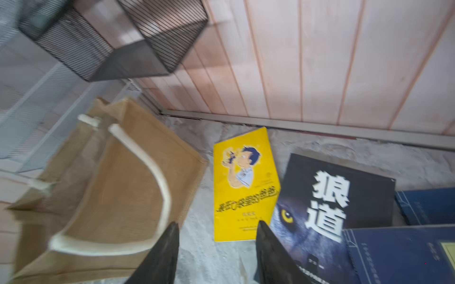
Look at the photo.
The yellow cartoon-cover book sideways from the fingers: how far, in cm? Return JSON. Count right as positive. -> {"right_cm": 5.7}
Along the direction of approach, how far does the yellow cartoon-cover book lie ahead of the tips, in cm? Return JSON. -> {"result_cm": 22.2}
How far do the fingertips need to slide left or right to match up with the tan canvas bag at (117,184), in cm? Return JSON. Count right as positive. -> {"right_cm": -15.0}
